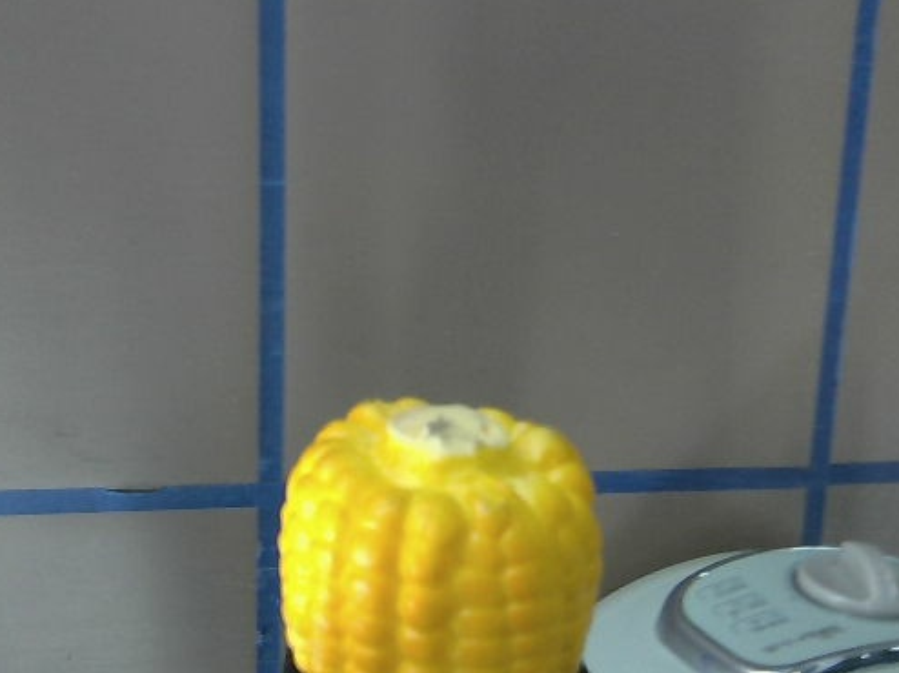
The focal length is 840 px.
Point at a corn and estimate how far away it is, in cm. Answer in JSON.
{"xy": [439, 533], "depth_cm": 11.9}
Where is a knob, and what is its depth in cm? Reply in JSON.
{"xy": [852, 579], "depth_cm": 28.0}
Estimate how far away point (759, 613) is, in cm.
27.9
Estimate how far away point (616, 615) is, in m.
0.33
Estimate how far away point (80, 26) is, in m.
0.29
